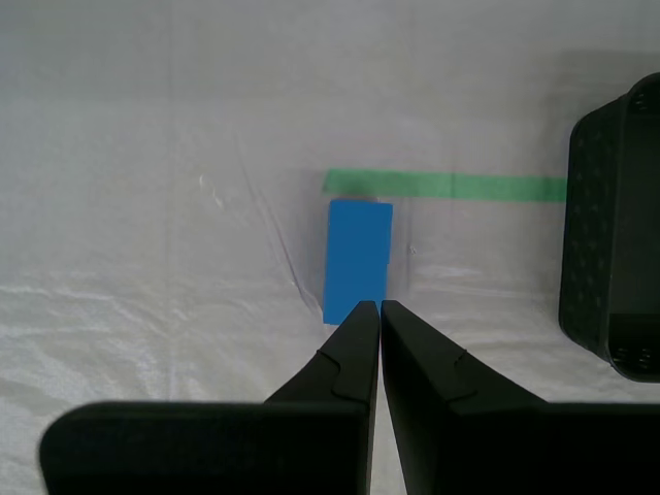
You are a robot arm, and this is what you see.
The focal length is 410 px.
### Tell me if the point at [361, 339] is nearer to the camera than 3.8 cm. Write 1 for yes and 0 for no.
0

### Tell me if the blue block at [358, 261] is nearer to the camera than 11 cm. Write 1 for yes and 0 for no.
0

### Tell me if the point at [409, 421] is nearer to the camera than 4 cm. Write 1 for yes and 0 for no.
0

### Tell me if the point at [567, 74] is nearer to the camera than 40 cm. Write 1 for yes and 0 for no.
1

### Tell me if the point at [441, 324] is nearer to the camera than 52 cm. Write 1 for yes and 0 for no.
1

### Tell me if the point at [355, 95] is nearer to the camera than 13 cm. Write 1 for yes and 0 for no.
0

